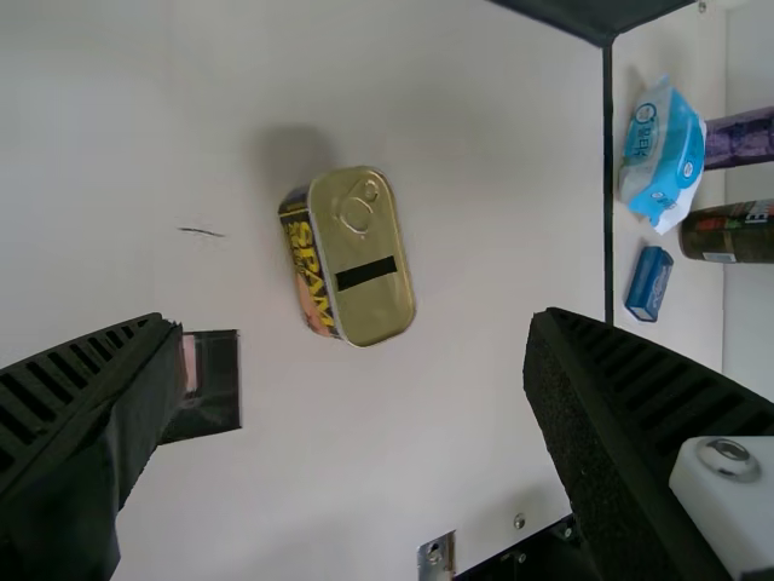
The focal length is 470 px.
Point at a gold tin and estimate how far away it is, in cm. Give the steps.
Position in the image: (362, 257)
Opposite edges: (328, 172), (369, 345)
Size in pixels = √((369 − 328)² + (345 − 172)²) = 178 px
Physical size ≈ 9.6 cm
Distance from the camera = focal length × physical size ÷ size in pixels = 470 × 9.6 ÷ 178 = 25.3 cm
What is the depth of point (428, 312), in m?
0.35
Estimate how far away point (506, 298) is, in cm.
39.9
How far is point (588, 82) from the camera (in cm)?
45.5
